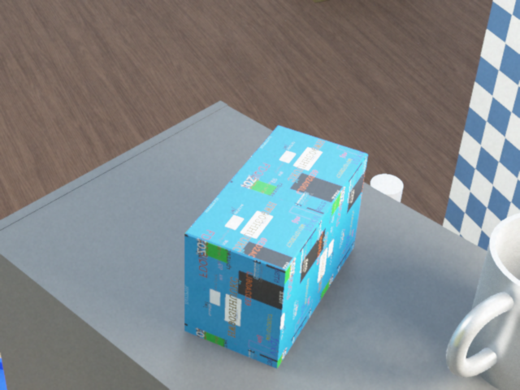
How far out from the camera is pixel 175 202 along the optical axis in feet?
2.13

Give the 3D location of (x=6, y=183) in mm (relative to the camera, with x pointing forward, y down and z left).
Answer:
(2202, -27, 582)

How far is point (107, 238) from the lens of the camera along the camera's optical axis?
2.032 feet

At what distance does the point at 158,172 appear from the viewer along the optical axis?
676 mm

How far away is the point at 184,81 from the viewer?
257.5 centimetres

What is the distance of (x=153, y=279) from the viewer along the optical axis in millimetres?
592

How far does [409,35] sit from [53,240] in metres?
2.34

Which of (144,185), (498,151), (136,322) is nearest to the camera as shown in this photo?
(136,322)

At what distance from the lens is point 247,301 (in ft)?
1.70

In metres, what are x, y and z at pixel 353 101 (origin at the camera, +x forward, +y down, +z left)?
(2.542, -0.248, -0.246)

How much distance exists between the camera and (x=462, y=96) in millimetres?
2587

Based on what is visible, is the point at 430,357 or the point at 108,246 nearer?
the point at 430,357

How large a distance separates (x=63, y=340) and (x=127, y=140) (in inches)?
70.31

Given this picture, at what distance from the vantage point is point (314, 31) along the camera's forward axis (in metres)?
2.82

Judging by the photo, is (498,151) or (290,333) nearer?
(290,333)

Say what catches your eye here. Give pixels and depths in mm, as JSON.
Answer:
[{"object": "box", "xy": [272, 244], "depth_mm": 507}]

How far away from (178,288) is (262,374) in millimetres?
83

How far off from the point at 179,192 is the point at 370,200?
132 mm
